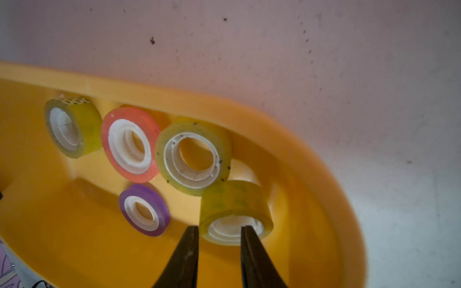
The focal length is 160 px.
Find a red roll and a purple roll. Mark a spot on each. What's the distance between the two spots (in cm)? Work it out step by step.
Red roll: at (125, 121), depth ≈ 11.8 cm
Purple roll: at (140, 194), depth ≈ 15.2 cm
Gap in the image plane ≈ 6.0 cm
Depth gap = 15.2 - 11.8 = 3.4 cm
Distance = √(gap in the image plane² + depth gap²) = √(6.0² + 3.4²) = 6.9 cm
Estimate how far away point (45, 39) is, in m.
0.14
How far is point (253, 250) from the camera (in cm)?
7.3
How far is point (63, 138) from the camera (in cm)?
14.6
